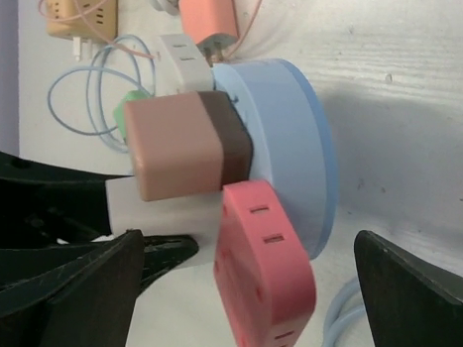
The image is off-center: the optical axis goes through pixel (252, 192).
- Please state where the pink plug is relative to the camera as three numbers (x, y, z) in inches, using axes x right, y down, z forward.
= 0.1, 1.0, 4.7
- What is the position of the round blue socket in inches, measured from the camera along the axes x right, y down, z forward?
= 0.3, -1.4, 6.0
